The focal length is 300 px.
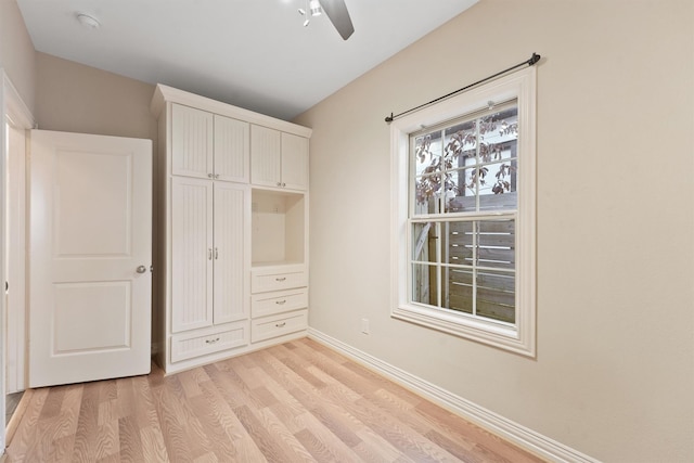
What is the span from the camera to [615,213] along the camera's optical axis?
143 centimetres

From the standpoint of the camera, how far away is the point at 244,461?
5.25ft

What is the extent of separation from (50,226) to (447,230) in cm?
310

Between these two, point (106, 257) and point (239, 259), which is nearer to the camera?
point (106, 257)

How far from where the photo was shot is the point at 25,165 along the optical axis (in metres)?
2.28

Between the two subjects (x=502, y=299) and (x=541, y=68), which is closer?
(x=541, y=68)

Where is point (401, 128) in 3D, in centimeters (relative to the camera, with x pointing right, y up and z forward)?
(45, 85, 244)

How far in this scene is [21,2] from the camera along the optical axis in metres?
1.94

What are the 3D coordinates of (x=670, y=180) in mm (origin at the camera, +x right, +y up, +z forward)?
(1410, 222, 1295)

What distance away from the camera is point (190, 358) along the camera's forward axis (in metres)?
2.66

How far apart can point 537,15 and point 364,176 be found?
1588 mm

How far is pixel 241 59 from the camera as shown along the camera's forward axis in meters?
2.54

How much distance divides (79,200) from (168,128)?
90 centimetres

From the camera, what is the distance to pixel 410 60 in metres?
2.37

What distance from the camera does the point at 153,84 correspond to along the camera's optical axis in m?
2.98

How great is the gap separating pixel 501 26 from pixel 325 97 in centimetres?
184

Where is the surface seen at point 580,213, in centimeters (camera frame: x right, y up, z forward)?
(121, 10, 154)

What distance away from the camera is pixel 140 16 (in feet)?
6.73

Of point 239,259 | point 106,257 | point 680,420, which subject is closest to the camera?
point 680,420

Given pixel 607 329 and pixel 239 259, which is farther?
pixel 239 259

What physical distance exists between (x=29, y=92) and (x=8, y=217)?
0.98 m

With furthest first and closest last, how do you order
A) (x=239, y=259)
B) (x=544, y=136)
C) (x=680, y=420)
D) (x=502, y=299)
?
1. (x=239, y=259)
2. (x=502, y=299)
3. (x=544, y=136)
4. (x=680, y=420)

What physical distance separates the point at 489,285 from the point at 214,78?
2991mm
